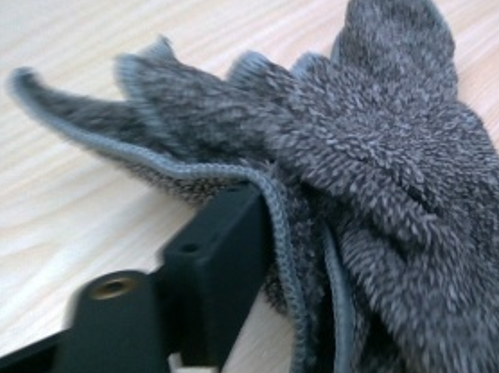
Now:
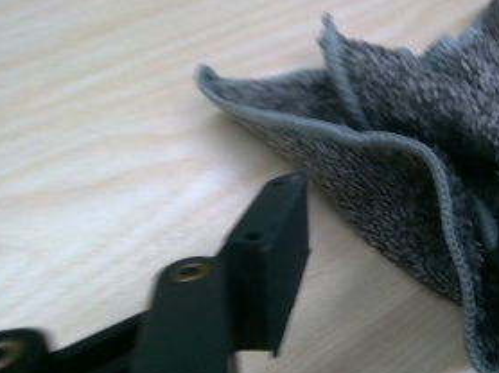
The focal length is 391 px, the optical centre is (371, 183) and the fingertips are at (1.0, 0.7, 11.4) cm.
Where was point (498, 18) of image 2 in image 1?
[346, 42]
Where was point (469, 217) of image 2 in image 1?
[312, 247]
